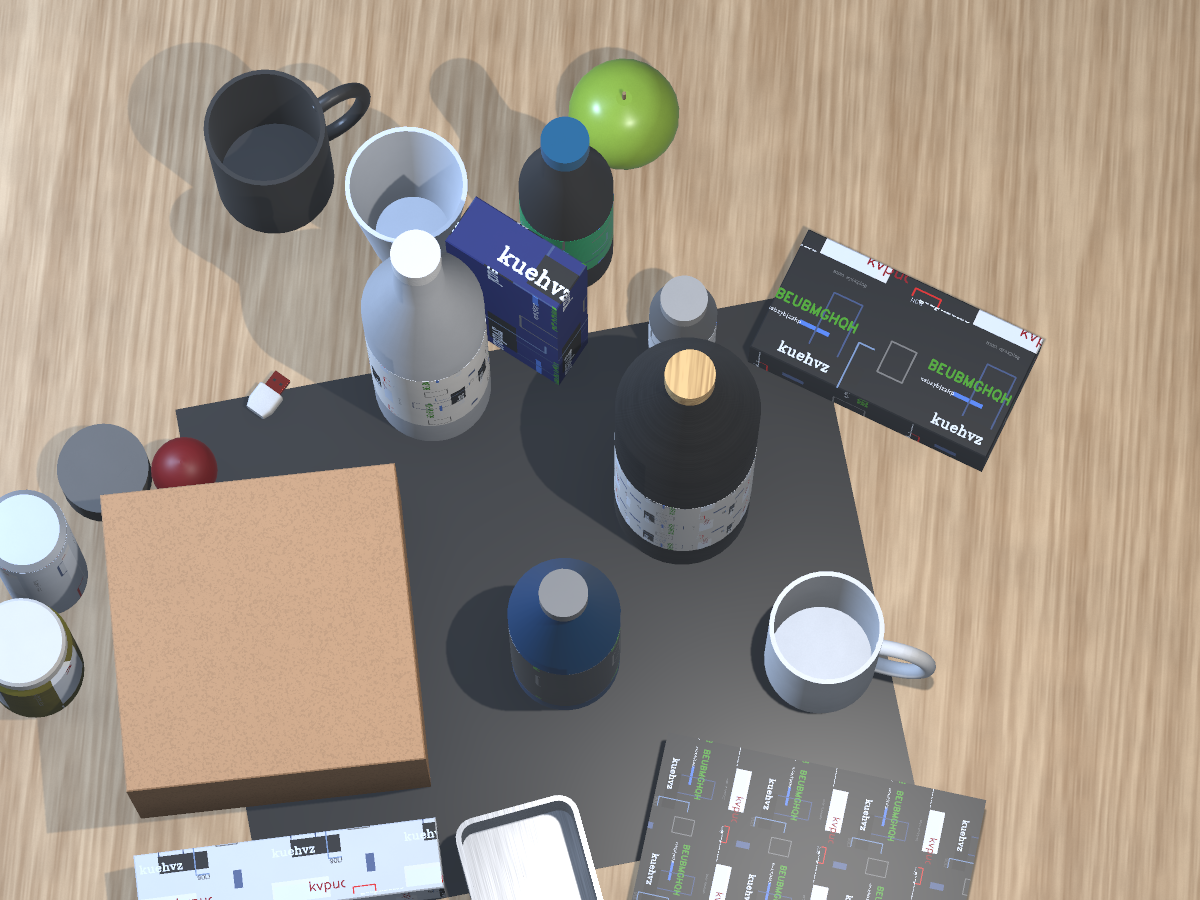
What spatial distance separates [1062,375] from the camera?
3.127 metres

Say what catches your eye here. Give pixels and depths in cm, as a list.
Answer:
- ball (183, 464): 306.8 cm
- bottle (570, 195): 297.7 cm

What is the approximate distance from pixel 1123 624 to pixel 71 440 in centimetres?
68.8

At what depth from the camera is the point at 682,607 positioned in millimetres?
3089

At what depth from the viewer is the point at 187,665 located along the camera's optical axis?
297.9 centimetres

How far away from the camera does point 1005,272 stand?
3144 mm

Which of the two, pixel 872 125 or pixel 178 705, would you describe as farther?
pixel 872 125

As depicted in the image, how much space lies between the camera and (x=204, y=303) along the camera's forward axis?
10.300 ft

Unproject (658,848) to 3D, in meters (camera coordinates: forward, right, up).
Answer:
(3.024, 0.037, -0.252)

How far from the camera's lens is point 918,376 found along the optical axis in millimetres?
3086

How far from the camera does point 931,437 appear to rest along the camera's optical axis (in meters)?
3.089

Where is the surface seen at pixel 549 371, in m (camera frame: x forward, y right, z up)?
(3.106, -0.033, 0.051)

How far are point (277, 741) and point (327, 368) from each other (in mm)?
285

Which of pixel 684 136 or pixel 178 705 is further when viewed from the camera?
pixel 684 136

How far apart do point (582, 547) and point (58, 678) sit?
35.1 cm

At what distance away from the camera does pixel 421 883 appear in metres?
3.006

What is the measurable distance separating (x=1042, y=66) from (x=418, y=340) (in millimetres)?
518
